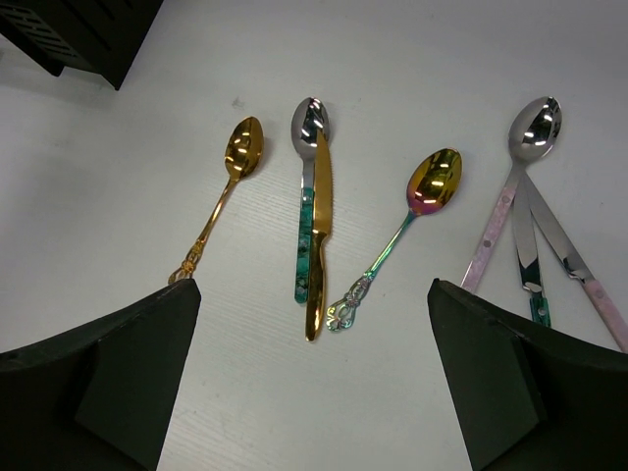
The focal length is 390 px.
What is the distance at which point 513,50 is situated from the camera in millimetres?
404

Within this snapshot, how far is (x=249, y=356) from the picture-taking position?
368mm

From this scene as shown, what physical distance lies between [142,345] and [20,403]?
0.139ft

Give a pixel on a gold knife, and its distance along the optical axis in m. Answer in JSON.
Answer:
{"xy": [318, 245], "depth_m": 0.380}

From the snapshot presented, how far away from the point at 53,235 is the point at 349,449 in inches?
15.56

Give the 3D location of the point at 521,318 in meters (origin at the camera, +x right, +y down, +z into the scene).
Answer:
(0.055, 0.022, 0.100)

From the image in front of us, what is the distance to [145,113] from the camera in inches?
18.34

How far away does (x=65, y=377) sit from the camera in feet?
0.236

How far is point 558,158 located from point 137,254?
0.438m

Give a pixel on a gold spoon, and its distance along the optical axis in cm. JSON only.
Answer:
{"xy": [228, 186], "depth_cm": 41.7}

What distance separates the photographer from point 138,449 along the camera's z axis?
101mm

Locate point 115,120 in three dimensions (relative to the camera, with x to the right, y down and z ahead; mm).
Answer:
(-240, -140, 472)

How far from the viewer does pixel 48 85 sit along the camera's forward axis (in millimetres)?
506

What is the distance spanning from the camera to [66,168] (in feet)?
1.526

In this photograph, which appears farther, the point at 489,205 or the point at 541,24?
the point at 541,24

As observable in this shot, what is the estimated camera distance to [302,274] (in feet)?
1.225

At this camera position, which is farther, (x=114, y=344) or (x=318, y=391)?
(x=318, y=391)

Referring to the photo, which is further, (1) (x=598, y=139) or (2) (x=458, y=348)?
(1) (x=598, y=139)

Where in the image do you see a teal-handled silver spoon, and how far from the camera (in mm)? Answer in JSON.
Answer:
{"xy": [306, 127], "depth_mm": 398}

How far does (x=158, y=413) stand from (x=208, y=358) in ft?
0.899

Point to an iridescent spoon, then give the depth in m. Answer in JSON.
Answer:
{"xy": [412, 211], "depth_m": 0.375}

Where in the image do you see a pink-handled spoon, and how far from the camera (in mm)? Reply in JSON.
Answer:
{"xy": [519, 167], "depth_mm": 367}
